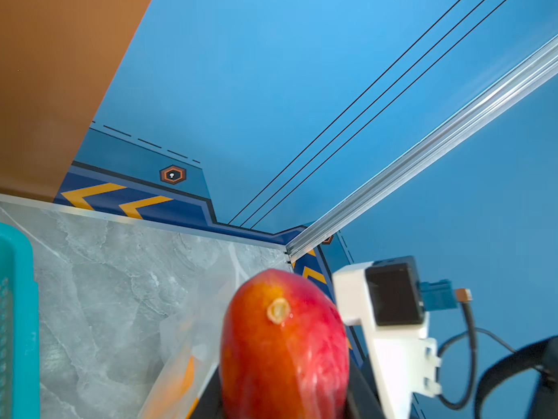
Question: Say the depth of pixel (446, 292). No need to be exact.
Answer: approximately 14 centimeters

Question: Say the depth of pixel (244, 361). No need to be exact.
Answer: approximately 7 centimeters

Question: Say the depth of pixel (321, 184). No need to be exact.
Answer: approximately 66 centimeters

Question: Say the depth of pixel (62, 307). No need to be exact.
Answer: approximately 36 centimeters

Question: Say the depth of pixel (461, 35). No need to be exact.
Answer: approximately 43 centimeters

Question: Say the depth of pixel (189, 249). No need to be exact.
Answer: approximately 56 centimeters

